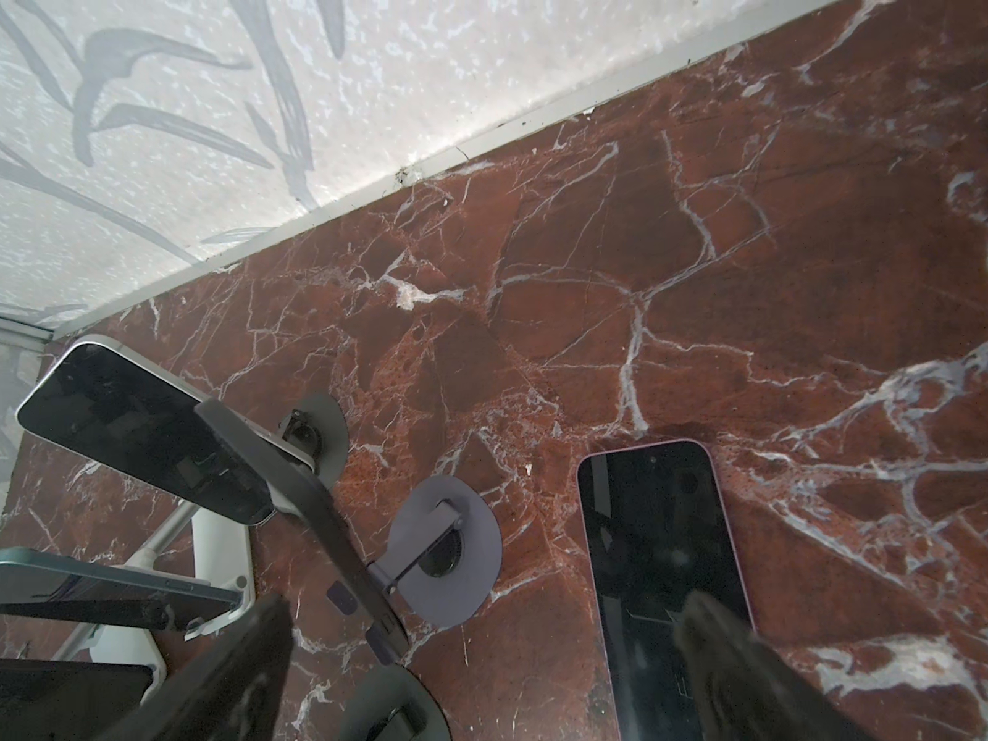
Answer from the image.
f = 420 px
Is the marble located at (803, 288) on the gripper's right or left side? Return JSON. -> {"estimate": "right"}
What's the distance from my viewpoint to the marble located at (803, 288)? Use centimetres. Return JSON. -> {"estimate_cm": 22.3}
